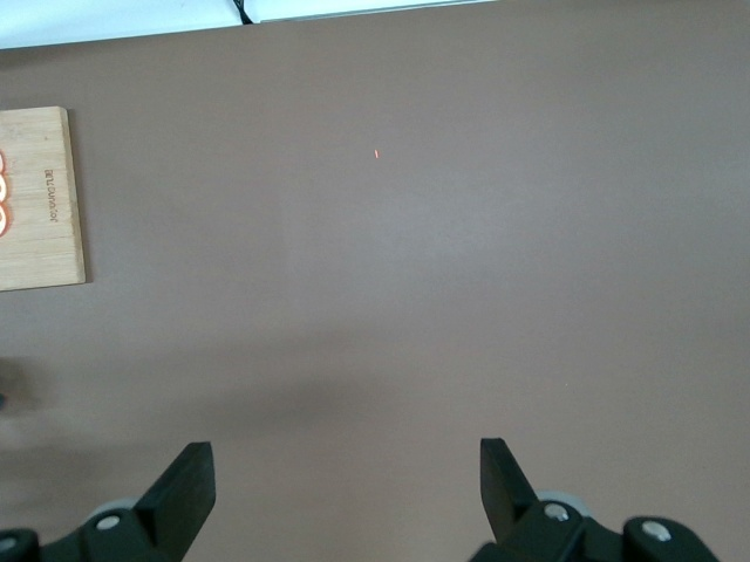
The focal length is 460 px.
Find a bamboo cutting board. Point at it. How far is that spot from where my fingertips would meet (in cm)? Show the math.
Where the fingertips would meet: at (348, 447), depth: about 16.4 cm
Bamboo cutting board: at (40, 228), depth: about 60.0 cm
Ahead = object depth - fingertip depth = 60.0 - 16.4 = 43.6 cm
Right of the fingertips: about -44.0 cm
Down from the fingertips: about -13.2 cm
Total distance = sqrt(ahead^2 + right^2 + down^2) = sqrt(43.6^2 + (-44.0)^2 + (-13.2)^2) = 63.3 cm
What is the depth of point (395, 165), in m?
0.62
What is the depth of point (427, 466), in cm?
63.2
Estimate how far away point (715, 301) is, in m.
0.63
